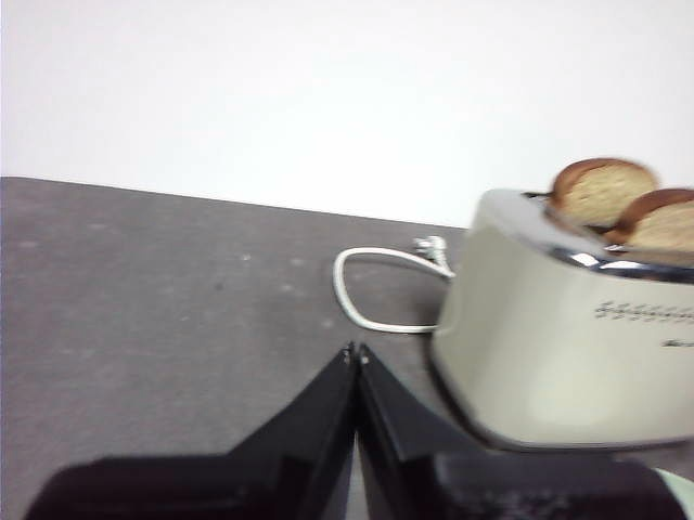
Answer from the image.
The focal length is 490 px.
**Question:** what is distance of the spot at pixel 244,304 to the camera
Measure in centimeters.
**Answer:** 52.8 centimeters

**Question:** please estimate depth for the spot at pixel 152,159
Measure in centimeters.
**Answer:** 74.6 centimeters

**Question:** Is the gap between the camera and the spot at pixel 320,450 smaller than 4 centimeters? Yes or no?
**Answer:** no

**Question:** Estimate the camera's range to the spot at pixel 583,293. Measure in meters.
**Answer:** 0.327 meters

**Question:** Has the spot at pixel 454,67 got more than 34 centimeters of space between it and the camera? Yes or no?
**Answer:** yes

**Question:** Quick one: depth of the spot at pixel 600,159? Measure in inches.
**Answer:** 16.3 inches

